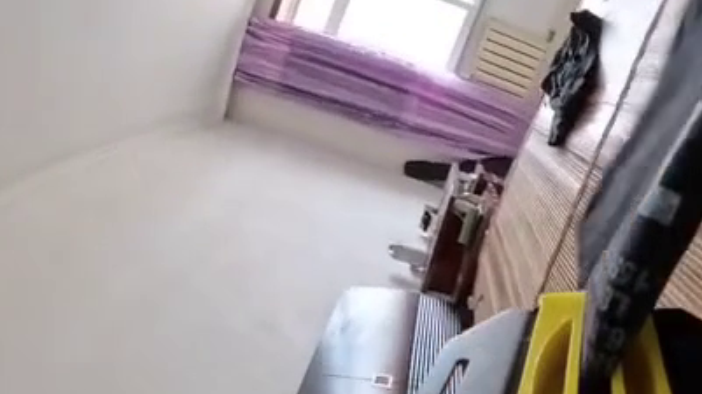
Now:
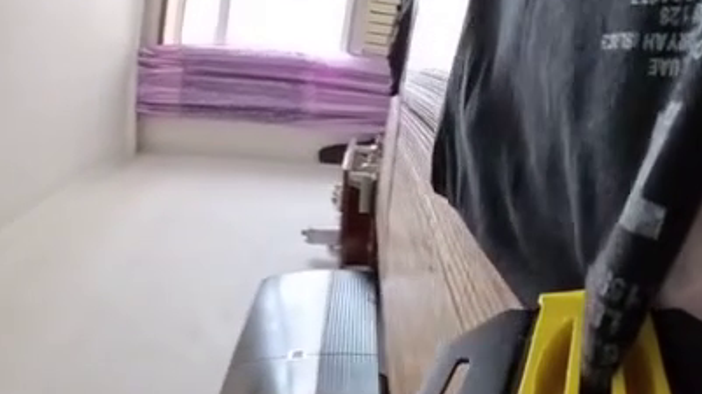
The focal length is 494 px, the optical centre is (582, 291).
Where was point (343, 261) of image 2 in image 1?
[427, 286]
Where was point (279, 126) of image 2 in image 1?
[375, 130]
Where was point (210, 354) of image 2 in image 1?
[286, 357]
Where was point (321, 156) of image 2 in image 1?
[407, 169]
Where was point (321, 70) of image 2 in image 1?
[426, 85]
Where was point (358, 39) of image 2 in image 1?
[469, 63]
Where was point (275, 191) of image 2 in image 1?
[364, 196]
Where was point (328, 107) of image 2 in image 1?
[427, 123]
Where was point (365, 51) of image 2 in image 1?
[474, 77]
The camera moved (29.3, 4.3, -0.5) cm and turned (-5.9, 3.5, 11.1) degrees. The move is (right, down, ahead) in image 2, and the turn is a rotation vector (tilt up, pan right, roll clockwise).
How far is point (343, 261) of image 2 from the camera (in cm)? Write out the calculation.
In image 1: (427, 286)
Lens distortion: too large to triangulate
Depth by eye ≈ 238.9 cm
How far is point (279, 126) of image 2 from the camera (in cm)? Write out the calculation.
In image 1: (375, 130)
Lens distortion: too large to triangulate
Depth by eye ≈ 329.0 cm
